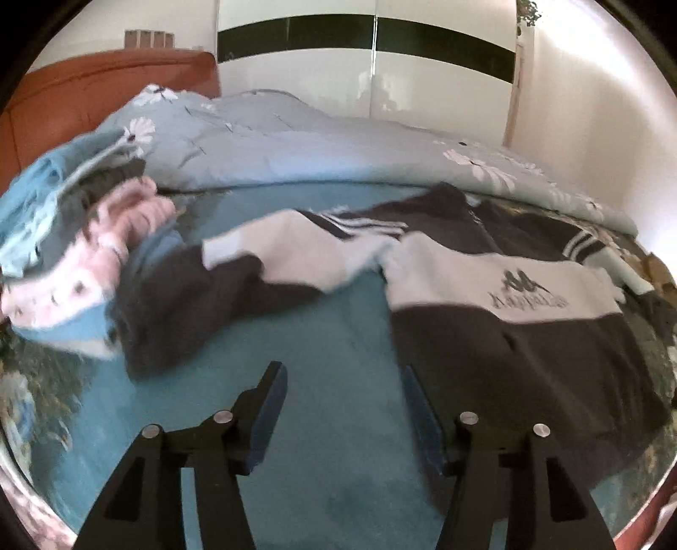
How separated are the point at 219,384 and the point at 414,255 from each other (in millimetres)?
248

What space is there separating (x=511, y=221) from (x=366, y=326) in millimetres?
373

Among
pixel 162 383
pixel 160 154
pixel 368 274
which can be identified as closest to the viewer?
pixel 162 383

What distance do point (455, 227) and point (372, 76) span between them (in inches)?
62.11

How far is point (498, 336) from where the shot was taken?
0.214m

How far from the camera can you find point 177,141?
0.497m

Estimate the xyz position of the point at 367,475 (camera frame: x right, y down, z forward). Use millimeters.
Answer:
(17, 123, 148)

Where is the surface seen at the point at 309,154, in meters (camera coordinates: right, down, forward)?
(-0.074, -0.326, 0.527)

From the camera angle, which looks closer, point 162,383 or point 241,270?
point 162,383

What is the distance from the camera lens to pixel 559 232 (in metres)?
0.354

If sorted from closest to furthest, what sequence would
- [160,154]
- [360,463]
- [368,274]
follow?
1. [360,463]
2. [368,274]
3. [160,154]

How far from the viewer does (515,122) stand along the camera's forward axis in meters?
2.346

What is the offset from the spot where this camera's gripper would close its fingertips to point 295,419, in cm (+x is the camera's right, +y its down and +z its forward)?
(-3.5, 5.8, 4.8)

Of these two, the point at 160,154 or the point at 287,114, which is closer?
the point at 160,154

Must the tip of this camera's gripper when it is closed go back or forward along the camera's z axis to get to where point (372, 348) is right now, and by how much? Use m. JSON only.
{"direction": "forward", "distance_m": 0.099}

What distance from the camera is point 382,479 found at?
146mm

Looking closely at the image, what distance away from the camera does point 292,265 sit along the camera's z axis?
291 millimetres

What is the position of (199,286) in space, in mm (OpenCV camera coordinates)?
(-147, -11, 240)

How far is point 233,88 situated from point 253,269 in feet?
6.071

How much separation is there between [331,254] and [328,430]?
188 millimetres

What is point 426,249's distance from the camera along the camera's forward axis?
1.002ft

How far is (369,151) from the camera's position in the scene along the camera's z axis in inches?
21.29

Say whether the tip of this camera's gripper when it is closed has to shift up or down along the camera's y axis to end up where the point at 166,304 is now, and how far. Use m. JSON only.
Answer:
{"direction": "up", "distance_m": 0.028}

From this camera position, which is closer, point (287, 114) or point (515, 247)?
point (515, 247)

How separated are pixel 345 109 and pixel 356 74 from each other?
10.99 inches

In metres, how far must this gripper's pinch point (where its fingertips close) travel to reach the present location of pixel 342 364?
0.090

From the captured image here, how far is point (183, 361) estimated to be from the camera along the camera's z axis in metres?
0.206
